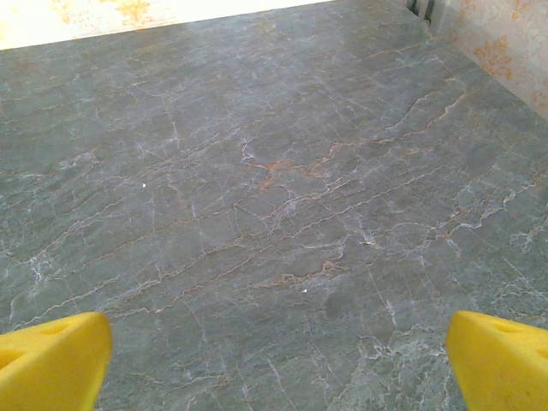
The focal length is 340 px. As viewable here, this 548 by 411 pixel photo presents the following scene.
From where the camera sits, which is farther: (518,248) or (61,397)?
(518,248)

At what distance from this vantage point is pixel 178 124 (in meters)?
0.264

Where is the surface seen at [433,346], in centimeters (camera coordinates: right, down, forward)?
(7.1, 6.6, 15.2)

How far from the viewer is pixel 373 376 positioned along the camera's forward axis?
145 millimetres

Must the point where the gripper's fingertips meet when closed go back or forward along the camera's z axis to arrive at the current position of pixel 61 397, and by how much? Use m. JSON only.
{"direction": "back", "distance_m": 0.019}

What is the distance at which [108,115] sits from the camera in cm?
27.7

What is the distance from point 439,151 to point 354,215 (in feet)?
0.280

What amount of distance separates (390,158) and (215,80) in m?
0.174

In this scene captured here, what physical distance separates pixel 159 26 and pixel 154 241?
0.300m

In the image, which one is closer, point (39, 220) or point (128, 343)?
point (128, 343)

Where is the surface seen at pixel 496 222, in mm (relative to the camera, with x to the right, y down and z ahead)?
(127, 11, 192)

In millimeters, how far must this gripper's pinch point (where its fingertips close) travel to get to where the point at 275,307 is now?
75

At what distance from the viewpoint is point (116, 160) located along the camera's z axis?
241 mm

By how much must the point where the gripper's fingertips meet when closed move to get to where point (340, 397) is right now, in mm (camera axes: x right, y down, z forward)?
(26, 47, 47)

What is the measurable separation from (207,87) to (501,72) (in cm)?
30.2

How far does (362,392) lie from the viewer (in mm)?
141

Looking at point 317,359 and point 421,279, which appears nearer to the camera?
point 317,359

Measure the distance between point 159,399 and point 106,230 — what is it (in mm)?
104

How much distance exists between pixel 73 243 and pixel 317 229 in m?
0.144

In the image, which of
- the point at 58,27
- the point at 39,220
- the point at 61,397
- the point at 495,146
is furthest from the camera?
the point at 58,27

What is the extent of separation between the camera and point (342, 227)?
0.195 metres

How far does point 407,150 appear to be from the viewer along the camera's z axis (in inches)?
9.19

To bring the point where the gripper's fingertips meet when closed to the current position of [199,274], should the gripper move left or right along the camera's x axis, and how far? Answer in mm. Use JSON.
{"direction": "left", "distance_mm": 43}

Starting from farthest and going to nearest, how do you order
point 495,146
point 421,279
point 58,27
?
point 58,27 > point 495,146 > point 421,279

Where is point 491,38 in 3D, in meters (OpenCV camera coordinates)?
(0.226, -0.173, 0.351)

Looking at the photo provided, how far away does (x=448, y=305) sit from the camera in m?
0.163

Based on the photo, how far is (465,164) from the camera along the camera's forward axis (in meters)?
0.222
